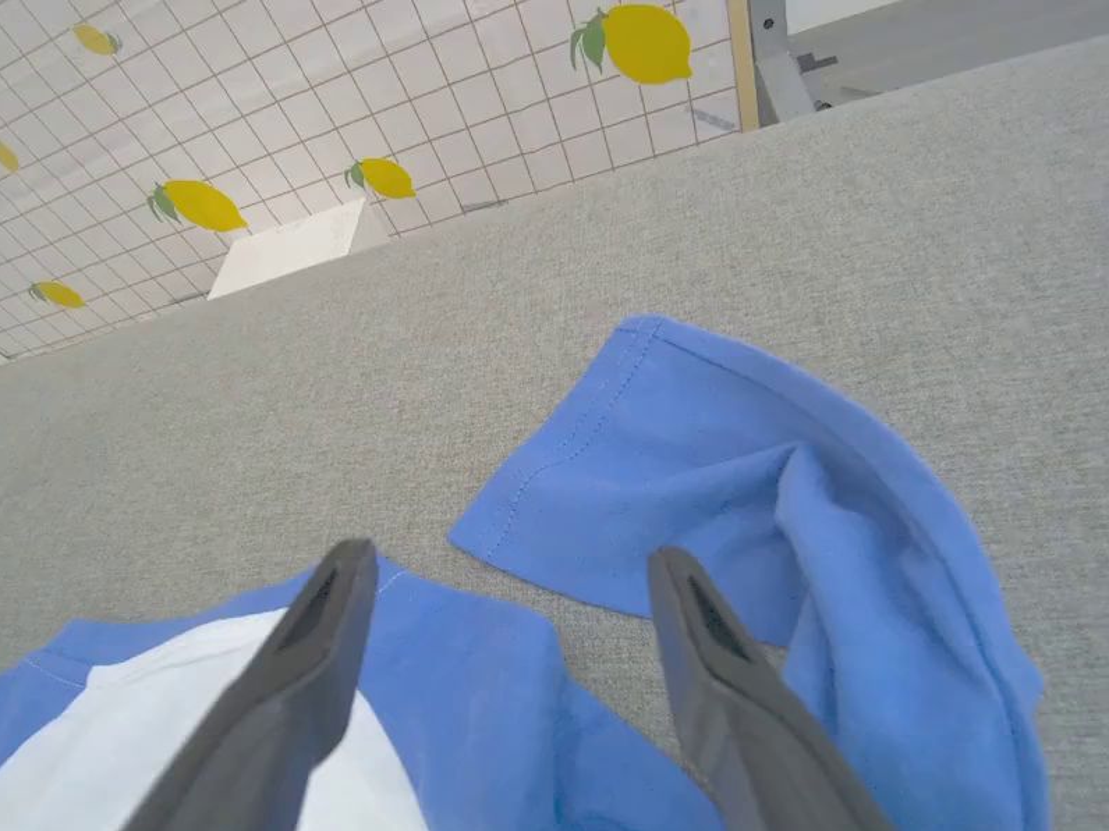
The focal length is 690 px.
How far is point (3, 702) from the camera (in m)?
0.259
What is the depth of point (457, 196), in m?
0.861
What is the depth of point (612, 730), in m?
0.174
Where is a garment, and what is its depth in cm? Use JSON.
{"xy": [700, 454], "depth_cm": 20.1}
